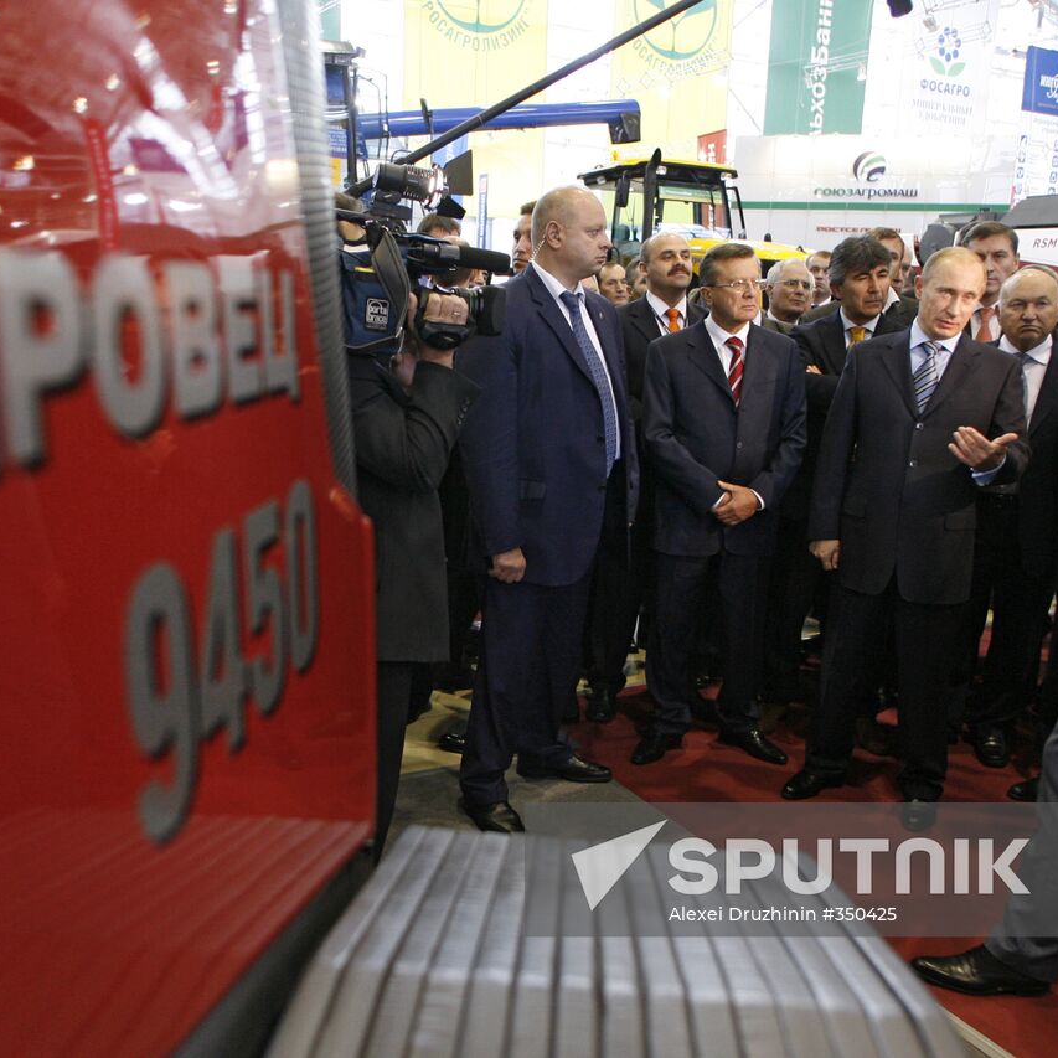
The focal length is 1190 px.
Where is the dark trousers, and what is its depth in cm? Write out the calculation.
Position in the image: (531, 664)
Edge pixels: (471, 803), (622, 463)
Apparent size = √((622 − 471)² + (803 − 463)²) = 372 px
True size ≈ 109.6 cm
Depth = focal length × true size ÷ apparent size = 1190 × 109.6 ÷ 372 = 350.6 cm
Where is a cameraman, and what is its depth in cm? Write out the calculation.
Position in the image: (406, 510)
Edge pixels: (380, 853), (427, 290)
Apparent size = √((427 − 380)² + (853 − 290)²) = 565 px
True size ≈ 129.6 cm
Depth = focal length × true size ÷ apparent size = 1190 × 129.6 ÷ 565 = 273.0 cm
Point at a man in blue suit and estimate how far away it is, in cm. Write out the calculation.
Position in the image: (543, 501)
Edge pixels: (511, 829), (574, 187)
Apparent size = √((574 − 511)² + (829 − 187)²) = 645 px
True size ≈ 187.7 cm
Depth = focal length × true size ÷ apparent size = 1190 × 187.7 ÷ 645 = 346.3 cm
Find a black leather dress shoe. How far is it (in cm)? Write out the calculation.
Position in the image: (977, 975)
Edge pixels: (909, 963), (1049, 985)
Apparent size = √((1049 − 909)² + (985 − 963)²) = 142 px
True size ≈ 33.3 cm
Depth = focal length × true size ÷ apparent size = 1190 × 33.3 ÷ 142 = 279.1 cm
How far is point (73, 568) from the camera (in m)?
1.063
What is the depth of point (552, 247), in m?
3.508
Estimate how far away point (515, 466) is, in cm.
334.1
